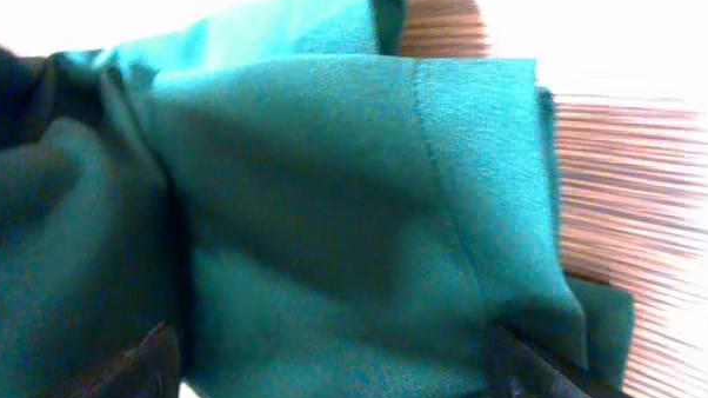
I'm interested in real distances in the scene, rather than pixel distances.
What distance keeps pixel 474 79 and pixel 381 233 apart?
44mm

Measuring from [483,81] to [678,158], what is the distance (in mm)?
42

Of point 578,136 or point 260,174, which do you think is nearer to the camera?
point 578,136

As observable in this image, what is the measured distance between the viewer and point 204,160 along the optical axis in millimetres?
119

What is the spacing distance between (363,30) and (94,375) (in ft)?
0.314

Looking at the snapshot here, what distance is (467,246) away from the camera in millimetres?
92

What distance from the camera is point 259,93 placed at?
0.101 meters

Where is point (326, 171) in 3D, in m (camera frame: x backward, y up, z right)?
(-0.101, 0.007, -0.007)

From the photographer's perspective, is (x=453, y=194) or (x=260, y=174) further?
(x=260, y=174)

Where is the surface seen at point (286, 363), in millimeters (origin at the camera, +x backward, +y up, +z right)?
(-119, -52, -21)

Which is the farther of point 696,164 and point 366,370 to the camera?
point 366,370

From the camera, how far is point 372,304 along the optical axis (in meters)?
0.106

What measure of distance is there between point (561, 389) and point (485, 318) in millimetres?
28

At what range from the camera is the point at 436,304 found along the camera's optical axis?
3.86 inches

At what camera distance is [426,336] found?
0.330ft

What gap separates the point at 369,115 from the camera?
3.61 inches

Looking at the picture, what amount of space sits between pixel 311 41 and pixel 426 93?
0.044 m

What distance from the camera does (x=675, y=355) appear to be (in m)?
0.082

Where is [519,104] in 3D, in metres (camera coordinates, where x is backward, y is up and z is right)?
(-0.082, 0.020, 0.035)

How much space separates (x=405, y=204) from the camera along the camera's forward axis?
96 millimetres

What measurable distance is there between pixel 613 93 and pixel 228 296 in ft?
0.403
